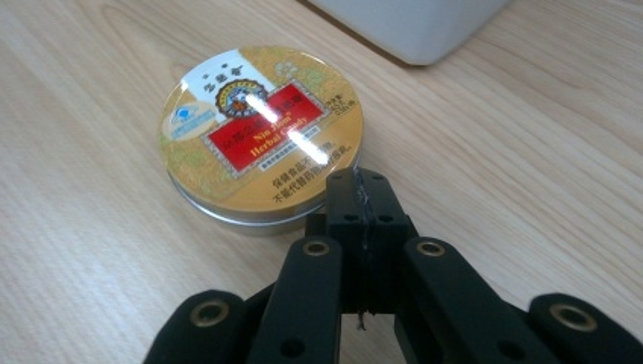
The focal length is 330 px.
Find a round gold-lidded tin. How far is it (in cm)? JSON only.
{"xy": [261, 125], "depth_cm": 11.8}
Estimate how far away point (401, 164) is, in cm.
13.6
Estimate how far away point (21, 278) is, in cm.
10.9
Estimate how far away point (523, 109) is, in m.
0.153
